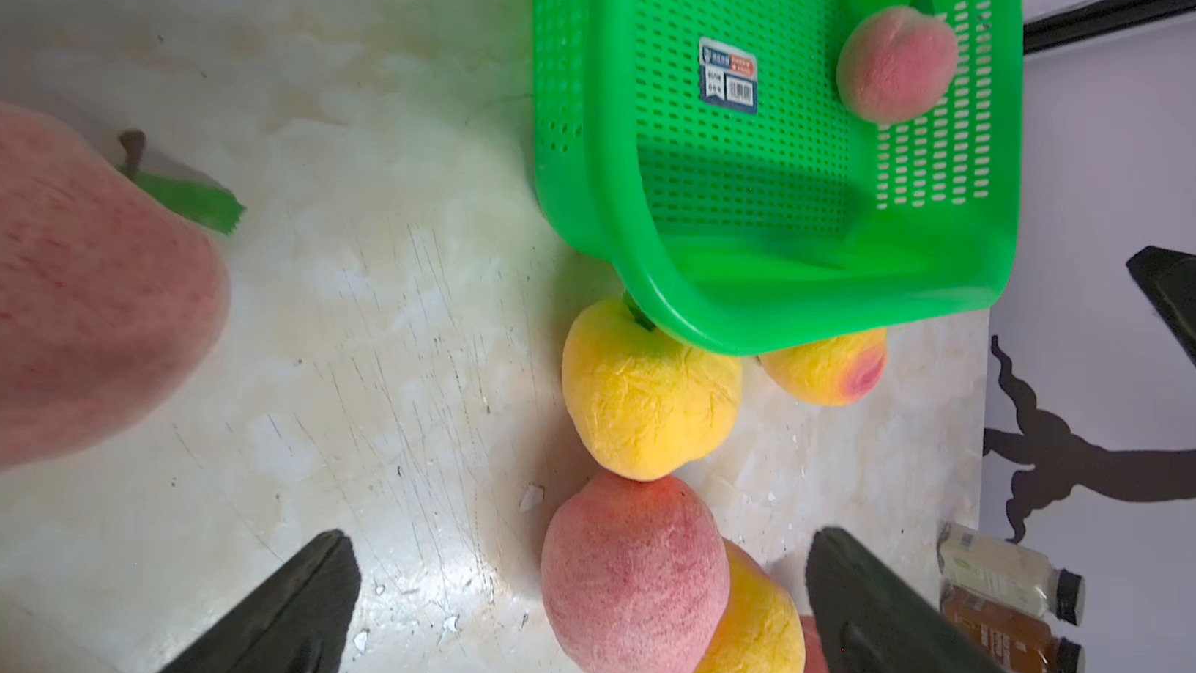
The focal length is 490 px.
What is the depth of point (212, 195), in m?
0.152
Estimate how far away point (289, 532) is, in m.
0.168
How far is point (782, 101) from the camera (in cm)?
32.6
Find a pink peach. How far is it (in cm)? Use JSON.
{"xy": [18, 284], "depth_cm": 8.5}
